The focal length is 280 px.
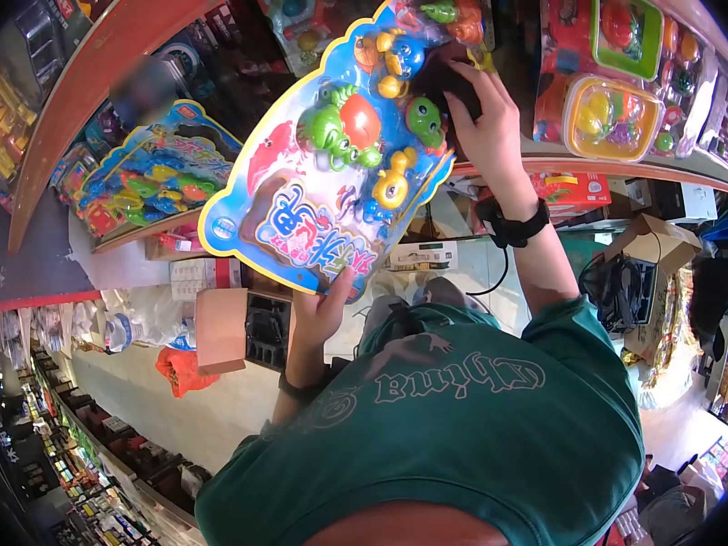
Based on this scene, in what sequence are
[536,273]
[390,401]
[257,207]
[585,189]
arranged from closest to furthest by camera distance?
[257,207] < [390,401] < [536,273] < [585,189]

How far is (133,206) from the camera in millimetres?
443

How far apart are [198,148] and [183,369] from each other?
1732mm

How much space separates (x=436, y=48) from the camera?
0.219 meters

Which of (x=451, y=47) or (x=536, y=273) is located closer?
(x=451, y=47)

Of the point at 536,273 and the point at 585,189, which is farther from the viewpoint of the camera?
the point at 585,189

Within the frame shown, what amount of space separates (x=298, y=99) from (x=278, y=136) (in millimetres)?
36

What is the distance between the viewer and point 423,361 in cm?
31.3

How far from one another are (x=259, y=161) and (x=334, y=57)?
11.8 cm

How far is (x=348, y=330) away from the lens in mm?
1462

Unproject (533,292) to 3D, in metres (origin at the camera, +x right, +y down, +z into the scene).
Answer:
(0.226, 0.028, 0.327)

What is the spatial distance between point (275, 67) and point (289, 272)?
46.6 cm

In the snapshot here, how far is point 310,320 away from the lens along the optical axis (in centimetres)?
31.5

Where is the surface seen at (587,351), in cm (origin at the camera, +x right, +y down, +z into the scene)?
(23.7, 8.6, 21.9)

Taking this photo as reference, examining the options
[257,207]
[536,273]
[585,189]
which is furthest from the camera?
[585,189]

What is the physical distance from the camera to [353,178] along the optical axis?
0.284m

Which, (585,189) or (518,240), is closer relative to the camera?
(518,240)

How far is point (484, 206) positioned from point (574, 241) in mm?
1269

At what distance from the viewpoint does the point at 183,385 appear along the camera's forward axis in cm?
152.7

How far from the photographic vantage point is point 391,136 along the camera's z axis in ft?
0.966

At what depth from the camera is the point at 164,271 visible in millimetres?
1124

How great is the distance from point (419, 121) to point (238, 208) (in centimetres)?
21.8

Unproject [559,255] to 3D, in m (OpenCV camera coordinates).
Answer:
(0.246, -0.020, 0.290)
